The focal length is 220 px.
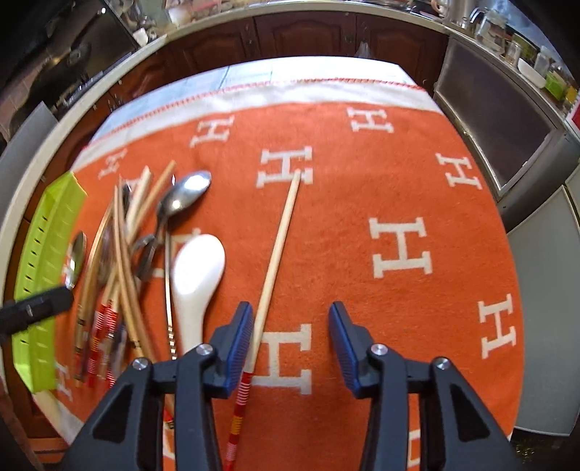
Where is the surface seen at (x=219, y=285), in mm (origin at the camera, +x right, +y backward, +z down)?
(-49, -146, 25)

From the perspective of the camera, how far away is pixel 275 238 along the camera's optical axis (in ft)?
0.511

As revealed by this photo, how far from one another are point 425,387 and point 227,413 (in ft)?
0.387

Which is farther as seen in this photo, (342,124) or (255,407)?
(342,124)

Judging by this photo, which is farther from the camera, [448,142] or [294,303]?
[448,142]

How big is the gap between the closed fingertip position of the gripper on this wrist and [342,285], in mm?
36

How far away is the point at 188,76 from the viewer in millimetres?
654

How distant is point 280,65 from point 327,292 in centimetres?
38.0

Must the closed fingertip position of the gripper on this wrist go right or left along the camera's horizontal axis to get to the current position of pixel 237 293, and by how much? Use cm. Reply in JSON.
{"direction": "left", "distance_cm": 3.6}

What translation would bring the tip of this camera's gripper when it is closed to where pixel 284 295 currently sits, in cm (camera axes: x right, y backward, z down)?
(-0.5, -1.1, -0.7)

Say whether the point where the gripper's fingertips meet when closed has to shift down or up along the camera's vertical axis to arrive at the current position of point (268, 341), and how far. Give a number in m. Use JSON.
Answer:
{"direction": "down", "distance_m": 0.020}

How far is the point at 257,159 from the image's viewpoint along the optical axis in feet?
0.615

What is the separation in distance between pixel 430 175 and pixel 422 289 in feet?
0.355

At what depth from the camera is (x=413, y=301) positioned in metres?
0.129

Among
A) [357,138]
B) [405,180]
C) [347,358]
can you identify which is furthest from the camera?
[357,138]

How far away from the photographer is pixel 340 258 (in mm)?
146

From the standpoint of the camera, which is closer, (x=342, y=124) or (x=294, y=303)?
(x=294, y=303)

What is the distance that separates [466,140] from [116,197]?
0.880 metres

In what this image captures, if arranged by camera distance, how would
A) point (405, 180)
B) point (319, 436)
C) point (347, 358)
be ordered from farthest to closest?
point (405, 180) → point (319, 436) → point (347, 358)

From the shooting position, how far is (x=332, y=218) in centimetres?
15.7

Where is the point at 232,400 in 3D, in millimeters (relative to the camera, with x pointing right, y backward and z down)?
(-37, -115, 97)

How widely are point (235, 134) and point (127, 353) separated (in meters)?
0.231

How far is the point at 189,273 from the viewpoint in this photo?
13.4cm

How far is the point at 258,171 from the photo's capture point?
0.594 feet

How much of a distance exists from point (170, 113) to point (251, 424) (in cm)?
38.2

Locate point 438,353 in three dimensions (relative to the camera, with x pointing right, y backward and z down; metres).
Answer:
(0.099, -0.112, 0.070)

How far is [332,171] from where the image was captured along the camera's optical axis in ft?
0.572
